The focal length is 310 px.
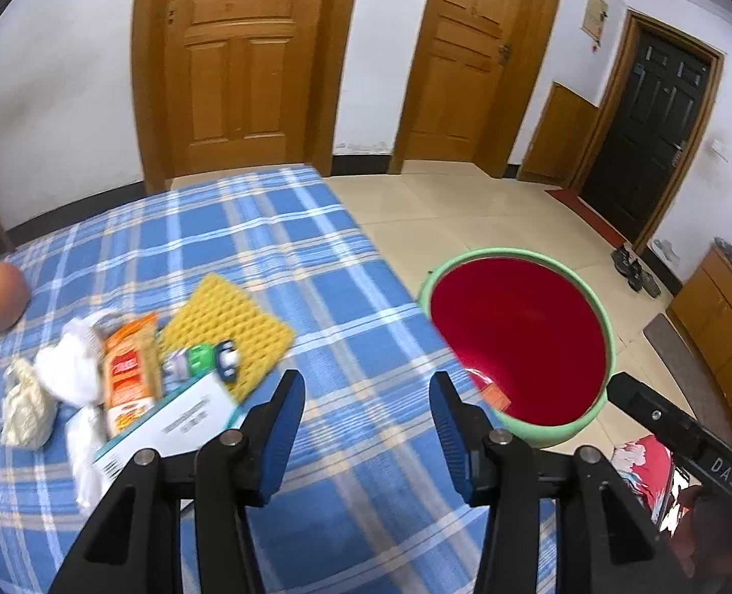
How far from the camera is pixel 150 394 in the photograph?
0.14 metres

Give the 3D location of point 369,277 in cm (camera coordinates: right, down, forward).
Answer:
(0.3, -1.7, 26.6)

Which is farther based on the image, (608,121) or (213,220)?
(608,121)

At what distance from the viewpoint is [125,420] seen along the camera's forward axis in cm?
12.9

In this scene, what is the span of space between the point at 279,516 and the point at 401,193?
1.61 meters

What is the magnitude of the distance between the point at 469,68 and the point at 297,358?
2.15 meters

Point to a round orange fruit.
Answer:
(0, 295)

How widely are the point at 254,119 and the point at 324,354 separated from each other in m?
1.63

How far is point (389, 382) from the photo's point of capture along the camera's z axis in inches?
7.91

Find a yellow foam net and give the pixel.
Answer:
(227, 317)

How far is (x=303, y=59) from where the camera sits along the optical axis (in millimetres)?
1221

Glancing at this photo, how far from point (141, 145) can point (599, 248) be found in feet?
8.94

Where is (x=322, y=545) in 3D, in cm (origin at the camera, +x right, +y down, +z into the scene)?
(-2.4, 13.1, 12.5)

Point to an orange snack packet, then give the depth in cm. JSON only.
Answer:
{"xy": [129, 368], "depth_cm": 14.7}

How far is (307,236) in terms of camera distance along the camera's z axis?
291 mm

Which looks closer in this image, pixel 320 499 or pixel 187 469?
pixel 187 469

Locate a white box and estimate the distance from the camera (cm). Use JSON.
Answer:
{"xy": [171, 424], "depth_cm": 12.0}

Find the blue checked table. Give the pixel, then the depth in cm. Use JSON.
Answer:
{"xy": [272, 236], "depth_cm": 28.4}

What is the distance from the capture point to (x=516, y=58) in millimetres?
1464

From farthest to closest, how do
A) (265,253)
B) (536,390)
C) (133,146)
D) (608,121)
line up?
(608,121) → (133,146) → (536,390) → (265,253)

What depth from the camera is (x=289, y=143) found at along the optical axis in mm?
1545

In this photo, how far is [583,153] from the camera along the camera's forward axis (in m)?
2.07
